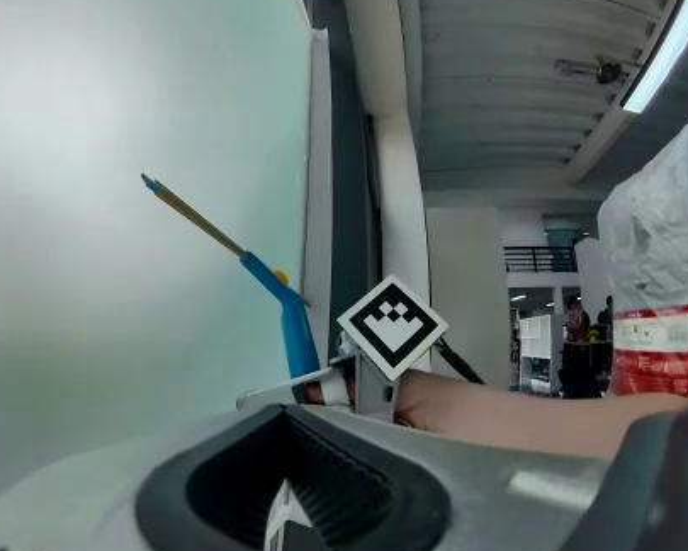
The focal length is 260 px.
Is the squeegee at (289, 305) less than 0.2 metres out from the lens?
Nope
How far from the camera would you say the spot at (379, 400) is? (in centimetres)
18.1 centimetres
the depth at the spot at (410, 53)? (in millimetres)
1276 millimetres
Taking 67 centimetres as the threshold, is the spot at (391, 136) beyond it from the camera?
Yep
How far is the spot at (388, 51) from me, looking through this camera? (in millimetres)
1182 millimetres
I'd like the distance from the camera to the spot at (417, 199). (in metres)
1.501 metres
